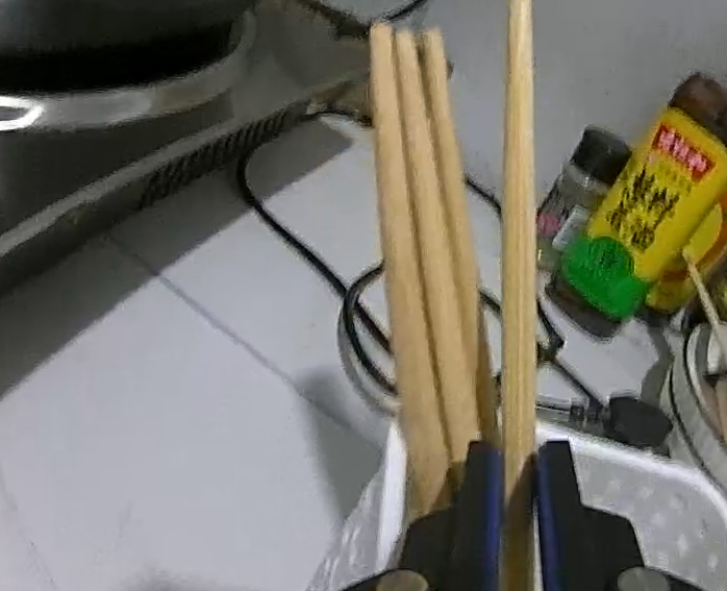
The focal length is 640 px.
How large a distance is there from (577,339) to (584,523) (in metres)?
0.329

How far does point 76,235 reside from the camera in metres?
0.277

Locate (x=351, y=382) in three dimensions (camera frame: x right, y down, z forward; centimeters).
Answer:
(-0.6, 4.1, 30.7)

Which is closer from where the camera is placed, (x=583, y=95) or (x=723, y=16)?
(x=723, y=16)

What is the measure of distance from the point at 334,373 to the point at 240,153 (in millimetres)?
171

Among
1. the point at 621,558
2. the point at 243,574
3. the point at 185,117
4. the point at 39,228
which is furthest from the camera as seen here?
the point at 185,117

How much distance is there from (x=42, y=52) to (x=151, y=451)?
0.526 ft

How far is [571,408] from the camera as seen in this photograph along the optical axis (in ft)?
1.054

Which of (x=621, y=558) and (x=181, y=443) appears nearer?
(x=621, y=558)

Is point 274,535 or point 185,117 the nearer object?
point 274,535

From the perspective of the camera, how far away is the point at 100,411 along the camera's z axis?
24.4cm

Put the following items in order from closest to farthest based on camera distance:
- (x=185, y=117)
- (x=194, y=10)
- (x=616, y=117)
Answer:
(x=194, y=10) < (x=185, y=117) < (x=616, y=117)

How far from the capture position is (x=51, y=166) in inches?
8.48

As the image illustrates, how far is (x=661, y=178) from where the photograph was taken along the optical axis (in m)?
0.343

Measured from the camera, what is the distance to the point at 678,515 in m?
0.157

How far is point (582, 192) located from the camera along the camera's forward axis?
405mm

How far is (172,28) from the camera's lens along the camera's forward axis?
0.250 meters

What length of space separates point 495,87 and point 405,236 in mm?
397

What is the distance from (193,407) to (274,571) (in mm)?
79

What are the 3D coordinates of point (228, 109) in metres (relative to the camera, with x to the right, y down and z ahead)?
(-0.067, -0.086, 0.292)

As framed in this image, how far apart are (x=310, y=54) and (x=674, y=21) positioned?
0.869 feet

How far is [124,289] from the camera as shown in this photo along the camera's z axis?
0.975ft

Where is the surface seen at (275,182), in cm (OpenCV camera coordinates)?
(-5.9, -7.2, 41.2)
